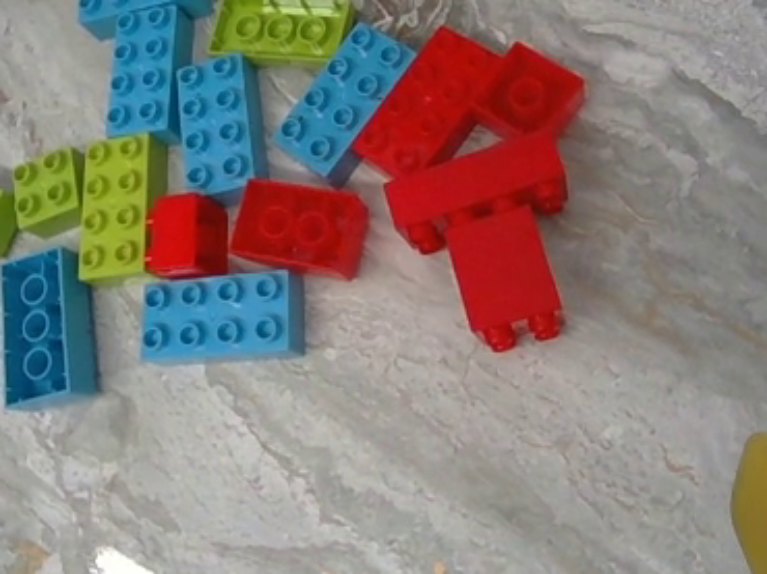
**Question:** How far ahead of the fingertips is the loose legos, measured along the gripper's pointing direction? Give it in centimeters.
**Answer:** Around 25.2 cm.

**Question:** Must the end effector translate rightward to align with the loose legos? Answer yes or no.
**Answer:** No.

